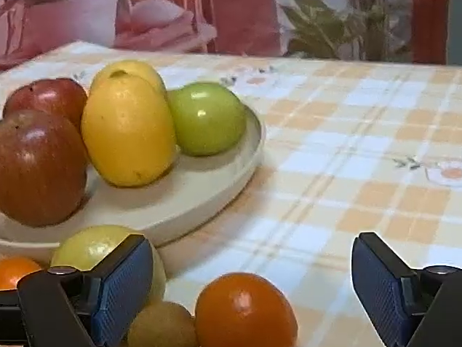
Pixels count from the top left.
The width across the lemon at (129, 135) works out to 5.1 cm.
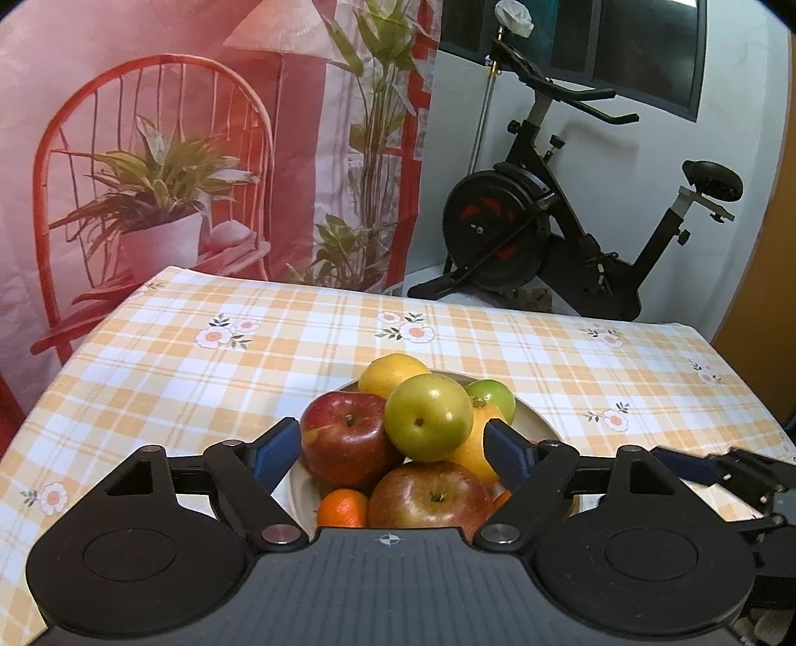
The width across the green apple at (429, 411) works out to 4.5 cm.
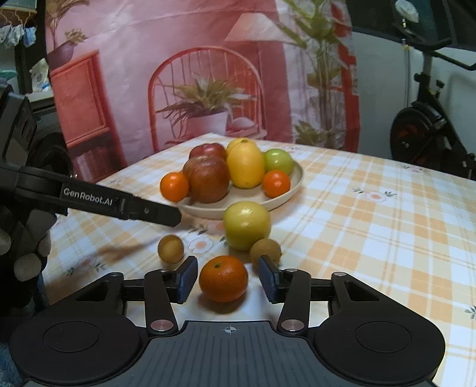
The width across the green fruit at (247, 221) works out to 4.3 cm.
